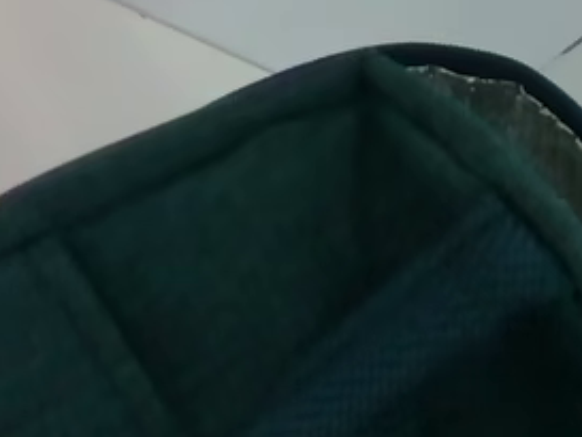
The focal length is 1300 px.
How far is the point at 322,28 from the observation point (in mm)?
659

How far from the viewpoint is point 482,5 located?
2.275ft

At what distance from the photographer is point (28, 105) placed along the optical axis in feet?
1.64

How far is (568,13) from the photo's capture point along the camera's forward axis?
0.73m

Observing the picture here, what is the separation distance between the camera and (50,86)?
0.52 m

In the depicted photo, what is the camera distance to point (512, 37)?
2.405ft
